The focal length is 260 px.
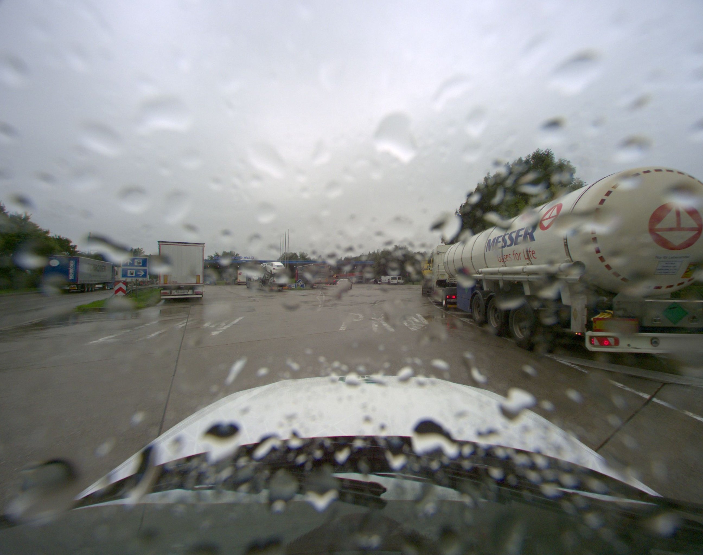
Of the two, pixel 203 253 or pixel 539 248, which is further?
pixel 203 253

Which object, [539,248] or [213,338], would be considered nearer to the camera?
[539,248]

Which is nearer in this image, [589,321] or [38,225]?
[589,321]

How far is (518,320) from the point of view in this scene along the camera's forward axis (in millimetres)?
5962

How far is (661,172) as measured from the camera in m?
3.99

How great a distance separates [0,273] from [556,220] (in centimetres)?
5498

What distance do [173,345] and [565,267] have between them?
26.2 feet

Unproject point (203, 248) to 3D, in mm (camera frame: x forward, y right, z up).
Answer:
(18056, -10525, 1852)

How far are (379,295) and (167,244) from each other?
15601 millimetres

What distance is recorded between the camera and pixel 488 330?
24.2ft

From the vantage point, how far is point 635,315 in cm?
385

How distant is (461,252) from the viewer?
10653 mm

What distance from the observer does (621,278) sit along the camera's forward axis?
4.00 m

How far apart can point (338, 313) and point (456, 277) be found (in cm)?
535

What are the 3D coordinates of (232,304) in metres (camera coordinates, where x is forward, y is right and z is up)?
(15.73, -7.39, -1.71)

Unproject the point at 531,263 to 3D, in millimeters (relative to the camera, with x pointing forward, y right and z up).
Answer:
(5685, 3780, 259)

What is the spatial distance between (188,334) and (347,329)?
4331 millimetres

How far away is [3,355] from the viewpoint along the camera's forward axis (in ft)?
17.2

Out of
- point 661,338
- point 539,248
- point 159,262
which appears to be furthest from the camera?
point 159,262

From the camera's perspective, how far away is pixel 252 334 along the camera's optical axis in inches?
274

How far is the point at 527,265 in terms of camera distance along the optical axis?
559cm

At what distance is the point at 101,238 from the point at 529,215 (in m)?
24.0

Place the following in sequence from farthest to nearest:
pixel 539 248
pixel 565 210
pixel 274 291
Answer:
pixel 274 291 → pixel 539 248 → pixel 565 210
